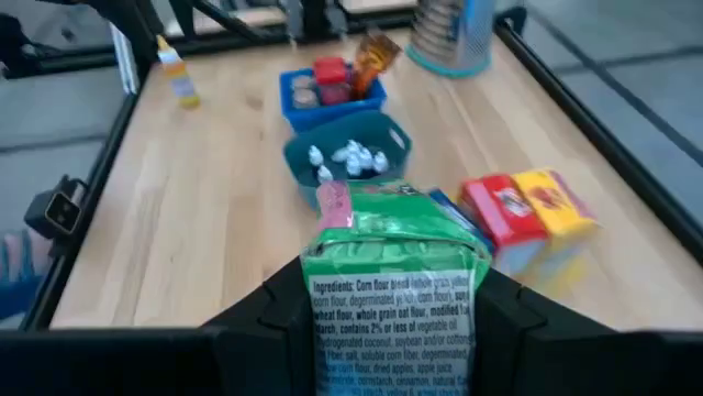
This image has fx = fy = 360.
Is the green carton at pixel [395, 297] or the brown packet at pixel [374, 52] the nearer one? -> Pretty sure it's the green carton.
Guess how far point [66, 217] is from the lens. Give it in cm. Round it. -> I'd say 45 centimeters.
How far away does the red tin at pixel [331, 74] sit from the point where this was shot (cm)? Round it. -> Somewhere near 52 centimeters.
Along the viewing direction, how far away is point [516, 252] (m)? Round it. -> It's 0.29 meters away.
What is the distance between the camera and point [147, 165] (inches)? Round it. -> Depth: 21 inches.
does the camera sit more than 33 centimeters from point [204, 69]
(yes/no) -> Yes.
